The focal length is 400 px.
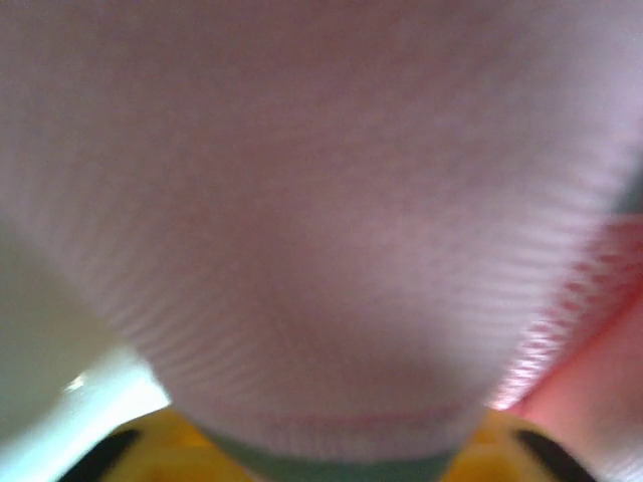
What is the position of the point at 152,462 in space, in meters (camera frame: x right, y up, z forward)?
(-0.024, -0.031, 0.056)

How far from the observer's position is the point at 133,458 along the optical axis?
0.187 ft

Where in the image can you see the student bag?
(322, 221)

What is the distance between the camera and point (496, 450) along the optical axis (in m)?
0.059

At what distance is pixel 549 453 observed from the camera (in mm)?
58

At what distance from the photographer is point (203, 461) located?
60 millimetres

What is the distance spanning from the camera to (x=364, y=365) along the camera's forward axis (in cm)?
6.9

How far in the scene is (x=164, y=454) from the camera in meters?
0.058

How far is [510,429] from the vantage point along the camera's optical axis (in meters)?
0.064

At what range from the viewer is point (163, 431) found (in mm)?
64

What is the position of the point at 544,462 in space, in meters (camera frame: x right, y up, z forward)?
(0.032, -0.031, 0.056)
